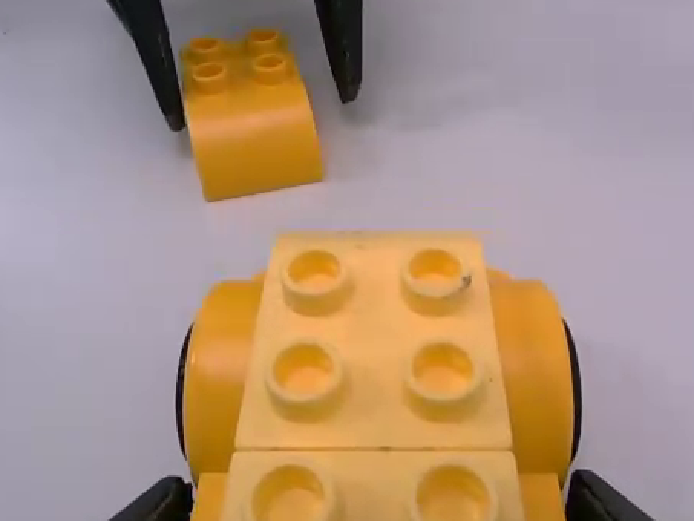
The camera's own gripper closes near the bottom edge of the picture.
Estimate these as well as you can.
[request] Give me the in-plane correction for aiming the gripper at the yellow block at (245, 100). Use millimetres.
[reply] left 35 millimetres / up 49 millimetres
[request] How far must you still advance to be level with the yellow block at (245, 100) (millimetres)?
[reply] 90 millimetres
